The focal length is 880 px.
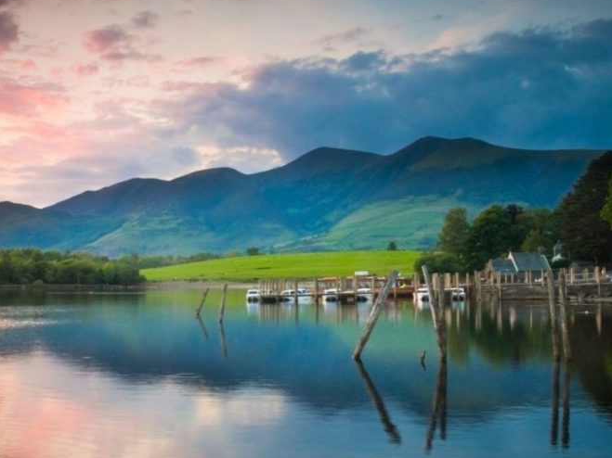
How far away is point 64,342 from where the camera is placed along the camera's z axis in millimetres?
50551

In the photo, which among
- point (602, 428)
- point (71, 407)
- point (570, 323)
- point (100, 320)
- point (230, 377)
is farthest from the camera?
point (100, 320)

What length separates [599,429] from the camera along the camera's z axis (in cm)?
2183

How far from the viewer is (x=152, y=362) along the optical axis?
131 ft

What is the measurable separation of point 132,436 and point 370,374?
42.4ft

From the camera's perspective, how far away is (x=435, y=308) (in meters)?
34.5

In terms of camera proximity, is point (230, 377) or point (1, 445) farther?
point (230, 377)

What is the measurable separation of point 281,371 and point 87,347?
1597 cm

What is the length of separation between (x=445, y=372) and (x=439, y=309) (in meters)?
2.92

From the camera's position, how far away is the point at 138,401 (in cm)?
2838

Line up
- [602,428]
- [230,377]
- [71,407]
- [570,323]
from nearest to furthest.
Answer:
[602,428], [71,407], [230,377], [570,323]

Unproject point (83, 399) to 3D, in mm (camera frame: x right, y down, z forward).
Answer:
(-7331, 5606, 29369)

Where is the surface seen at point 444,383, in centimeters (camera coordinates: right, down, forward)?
(482, 538, 3050)

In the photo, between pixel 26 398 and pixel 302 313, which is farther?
pixel 302 313

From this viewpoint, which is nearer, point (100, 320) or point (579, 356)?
point (579, 356)

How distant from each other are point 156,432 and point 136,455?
101 inches

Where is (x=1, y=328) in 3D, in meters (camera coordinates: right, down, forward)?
(-21.10, 6.90, 61.87)

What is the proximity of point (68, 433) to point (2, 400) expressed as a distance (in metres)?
6.85

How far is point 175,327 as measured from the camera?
6251 cm

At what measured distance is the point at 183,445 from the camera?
21.6 metres

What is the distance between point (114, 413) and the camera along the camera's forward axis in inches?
1033

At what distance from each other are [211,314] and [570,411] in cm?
5602

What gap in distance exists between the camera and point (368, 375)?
33590 mm
